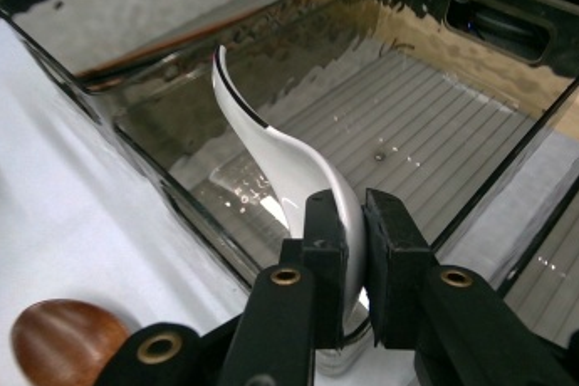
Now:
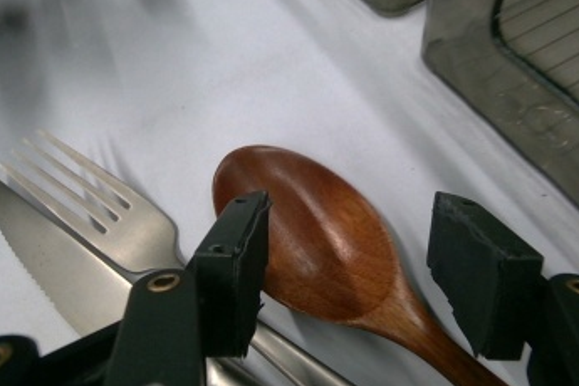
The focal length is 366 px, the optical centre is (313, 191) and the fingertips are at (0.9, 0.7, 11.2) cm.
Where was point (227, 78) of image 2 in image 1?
[34, 241]
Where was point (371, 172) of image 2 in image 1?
[134, 296]
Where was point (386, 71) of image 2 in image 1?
[148, 220]
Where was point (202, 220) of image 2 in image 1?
[10, 360]
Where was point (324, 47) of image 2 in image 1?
[107, 207]
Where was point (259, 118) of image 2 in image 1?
[57, 271]
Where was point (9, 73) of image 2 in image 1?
out of view
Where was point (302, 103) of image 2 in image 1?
[90, 253]
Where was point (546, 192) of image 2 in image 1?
[236, 286]
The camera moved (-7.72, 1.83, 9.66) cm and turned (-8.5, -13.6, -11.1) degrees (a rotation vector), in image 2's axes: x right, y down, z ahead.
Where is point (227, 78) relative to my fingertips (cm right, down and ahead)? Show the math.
Same point in image 1: (34, 241)
Lens distortion: small
Corrected for the turn = (34, 241) rotated by (8.5, 13.6, 11.1) degrees = (153, 144)
Disparity in x = 153 - 227 = -74 px
Pixels from centre = 153 - 313 = -160 px
Depth = (focal length * move right - pixels from centre * move ahead) / disparity = (366 * (-7.72) - (-160) * 9.66) / (-74) = (-2825.52 - (-1545.6)) / (-74) = -1279.92 / (-74) = 17.3 cm
Right of the camera = (x - centre x) * depth / focal length = (227 - 313) * 17.3 / 366 = -4.1 cm
Down from the camera = (y - centre y) * depth / focal length = (78 - 191) * 17.3 / 366 = -5.3 cm
Offset = (right, down, depth) - fingertips = (-4.1, -5.3, 17.3) - (0.9, 0.7, 11.2) = (-5.0, -6.0, 6.1) cm
Would closing now pinch that exact spot? no
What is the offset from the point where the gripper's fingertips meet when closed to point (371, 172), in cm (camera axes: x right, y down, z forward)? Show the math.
Same point in image 1: (134, 296)
Lens distortion: small
Corrected for the turn = (134, 296) rotated by (8.5, 13.6, 11.1) degrees = (225, 209)
Disparity in x = 225 - 371 = -146 px
Pixels from centre = 225 - 313 = -88 px
Depth = (focal length * move right - pixels from centre * move ahead) / disparity = (366 * (-7.72) - (-88) * 9.66) / (-146) = (-2825.52 - (-850.08)) / (-146) = -1975.44 / (-146) = 13.5 cm
Right of the camera = (x - centre x) * depth / focal length = (371 - 313) * 13.5 / 366 = 2.1 cm
Down from the camera = (y - centre y) * depth / focal length = (172 - 191) * 13.5 / 366 = -0.7 cm
Offset = (right, down, depth) - fingertips = (2.1, -0.7, 13.5) - (0.9, 0.7, 11.2) = (1.2, -1.4, 2.3) cm
Would closing now pinch that exact spot? no
